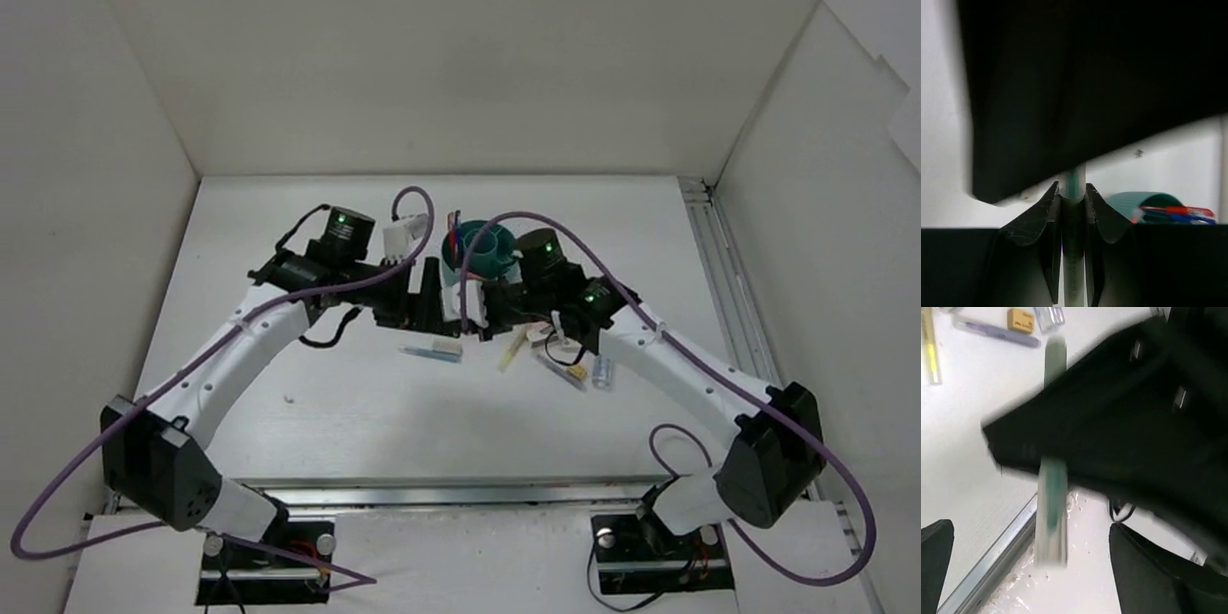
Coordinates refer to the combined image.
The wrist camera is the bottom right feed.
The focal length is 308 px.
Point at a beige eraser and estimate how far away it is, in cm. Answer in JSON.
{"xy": [1021, 318], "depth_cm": 36.7}
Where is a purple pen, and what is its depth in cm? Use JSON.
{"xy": [997, 332], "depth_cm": 35.3}
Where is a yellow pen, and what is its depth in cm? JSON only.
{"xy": [928, 346], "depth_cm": 30.9}
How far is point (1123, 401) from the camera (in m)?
0.122
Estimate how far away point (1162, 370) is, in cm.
11.8
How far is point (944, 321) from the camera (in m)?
0.320
